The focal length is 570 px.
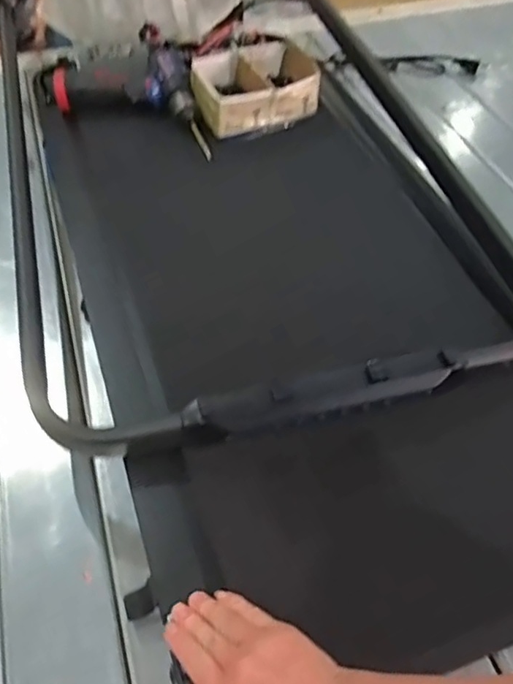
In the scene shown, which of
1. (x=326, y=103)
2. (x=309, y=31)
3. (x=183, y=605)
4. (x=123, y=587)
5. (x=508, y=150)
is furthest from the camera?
(x=309, y=31)

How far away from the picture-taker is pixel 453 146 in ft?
3.371

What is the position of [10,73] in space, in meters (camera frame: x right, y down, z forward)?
(-0.371, -0.405, 0.852)

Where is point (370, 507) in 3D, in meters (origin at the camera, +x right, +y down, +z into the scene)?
(0.104, 0.153, 0.536)

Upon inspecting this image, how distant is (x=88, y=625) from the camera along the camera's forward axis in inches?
19.72

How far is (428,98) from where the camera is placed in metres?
1.127

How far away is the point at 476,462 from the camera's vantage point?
0.561 meters

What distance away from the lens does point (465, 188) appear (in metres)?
0.731

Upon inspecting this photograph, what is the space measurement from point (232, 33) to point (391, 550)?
95.8 cm

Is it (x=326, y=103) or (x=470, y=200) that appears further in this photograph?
(x=326, y=103)

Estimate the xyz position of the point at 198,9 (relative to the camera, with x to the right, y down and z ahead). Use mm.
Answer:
(-120, -686, 1179)

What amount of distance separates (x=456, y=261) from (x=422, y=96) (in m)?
0.567

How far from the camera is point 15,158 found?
729 millimetres

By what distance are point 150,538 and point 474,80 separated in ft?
3.630

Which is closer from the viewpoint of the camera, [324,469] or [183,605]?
[183,605]

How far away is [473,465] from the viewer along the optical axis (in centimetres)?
55.9

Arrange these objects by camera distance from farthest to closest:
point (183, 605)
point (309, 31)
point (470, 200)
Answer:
point (309, 31), point (470, 200), point (183, 605)

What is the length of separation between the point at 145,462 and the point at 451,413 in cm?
31.1

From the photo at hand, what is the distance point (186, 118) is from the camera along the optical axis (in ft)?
2.788

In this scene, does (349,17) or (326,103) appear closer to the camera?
(326,103)

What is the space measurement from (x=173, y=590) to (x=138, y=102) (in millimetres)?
711

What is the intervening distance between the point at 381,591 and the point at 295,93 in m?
0.683

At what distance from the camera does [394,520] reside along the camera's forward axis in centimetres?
53.2
